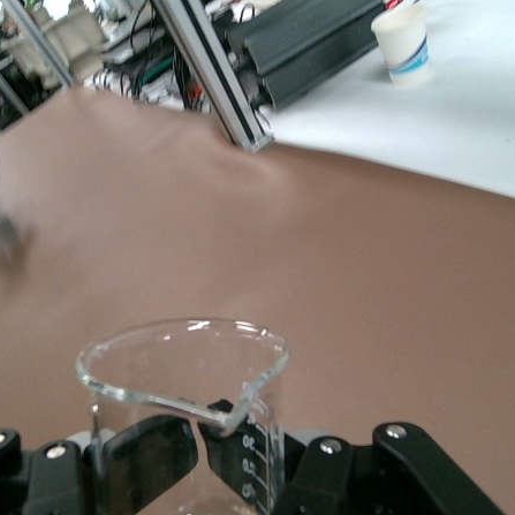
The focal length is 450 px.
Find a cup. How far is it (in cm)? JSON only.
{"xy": [400, 28], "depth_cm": 56.7}
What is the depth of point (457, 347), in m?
0.310
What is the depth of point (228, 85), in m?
0.599
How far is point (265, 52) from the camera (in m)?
0.678
